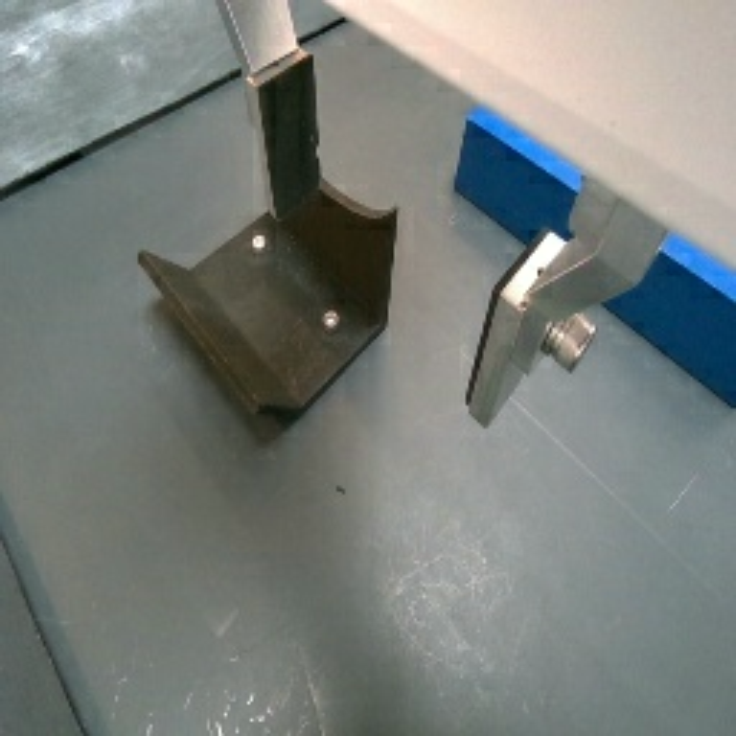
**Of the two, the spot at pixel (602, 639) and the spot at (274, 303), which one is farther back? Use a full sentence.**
Comparing the spot at (274, 303) and the spot at pixel (602, 639), the more distant object is the spot at (274, 303).

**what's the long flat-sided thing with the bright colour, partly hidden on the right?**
a blue block or board

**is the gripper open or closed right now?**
open

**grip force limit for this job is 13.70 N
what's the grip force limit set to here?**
the grip force limit is 13.70 N.

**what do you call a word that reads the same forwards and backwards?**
a palindrome

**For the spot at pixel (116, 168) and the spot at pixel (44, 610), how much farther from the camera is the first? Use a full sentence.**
Taking the spot at pixel (44, 610) as the reference, the spot at pixel (116, 168) is farther away by 0.155 metres.

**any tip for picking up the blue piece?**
grip it across its narrow sides

